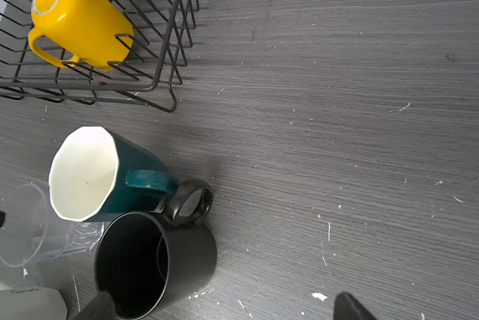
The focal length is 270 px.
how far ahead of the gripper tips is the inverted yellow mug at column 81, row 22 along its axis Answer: 0.279 meters along the approach axis.
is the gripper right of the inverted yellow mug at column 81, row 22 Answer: Yes
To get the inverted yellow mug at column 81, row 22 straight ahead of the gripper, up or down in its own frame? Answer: Move the gripper up.
